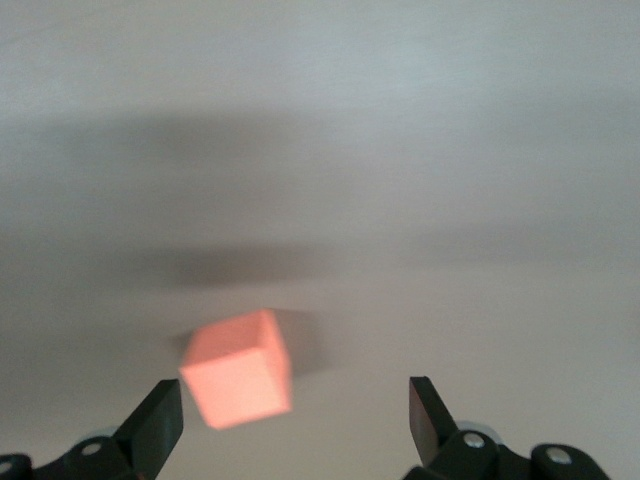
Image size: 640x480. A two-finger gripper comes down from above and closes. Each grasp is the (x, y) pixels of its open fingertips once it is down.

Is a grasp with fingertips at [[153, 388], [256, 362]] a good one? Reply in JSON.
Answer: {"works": false, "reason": "finger_hits_object"}

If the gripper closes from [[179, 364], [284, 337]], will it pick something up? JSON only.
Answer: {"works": true}

